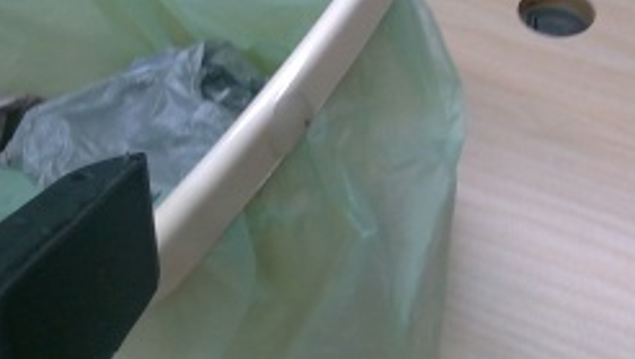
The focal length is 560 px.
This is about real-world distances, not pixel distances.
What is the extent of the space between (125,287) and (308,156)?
0.297 ft

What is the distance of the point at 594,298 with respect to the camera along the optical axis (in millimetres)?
252

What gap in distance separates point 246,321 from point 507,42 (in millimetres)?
253

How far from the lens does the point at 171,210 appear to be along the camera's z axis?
0.140 m

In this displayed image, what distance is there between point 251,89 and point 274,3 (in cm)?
4.6

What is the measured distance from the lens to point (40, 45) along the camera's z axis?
0.249 meters

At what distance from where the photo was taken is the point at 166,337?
0.164m

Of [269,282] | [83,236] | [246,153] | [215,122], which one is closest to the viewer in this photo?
[83,236]

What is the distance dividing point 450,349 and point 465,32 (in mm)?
204

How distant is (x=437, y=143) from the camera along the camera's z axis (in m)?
0.217

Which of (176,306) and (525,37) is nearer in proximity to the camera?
(176,306)

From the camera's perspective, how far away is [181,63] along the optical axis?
8.73 inches

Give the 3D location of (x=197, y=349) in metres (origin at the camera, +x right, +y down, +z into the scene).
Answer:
(-0.034, 0.049, 0.172)

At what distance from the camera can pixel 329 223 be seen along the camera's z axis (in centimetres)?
17.9

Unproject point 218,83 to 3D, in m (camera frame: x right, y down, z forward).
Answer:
(-0.041, -0.040, 0.237)

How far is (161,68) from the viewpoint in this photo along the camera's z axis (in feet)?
0.828

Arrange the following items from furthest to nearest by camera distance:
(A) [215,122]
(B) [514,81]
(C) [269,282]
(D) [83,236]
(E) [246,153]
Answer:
(B) [514,81] > (A) [215,122] > (C) [269,282] > (E) [246,153] > (D) [83,236]

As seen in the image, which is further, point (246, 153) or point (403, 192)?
point (403, 192)

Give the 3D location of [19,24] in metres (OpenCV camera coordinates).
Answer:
(-0.124, -0.065, 0.240)

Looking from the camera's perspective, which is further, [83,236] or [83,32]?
[83,32]

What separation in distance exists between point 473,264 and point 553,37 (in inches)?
6.55

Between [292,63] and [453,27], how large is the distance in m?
0.235

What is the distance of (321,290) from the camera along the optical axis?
7.42 inches
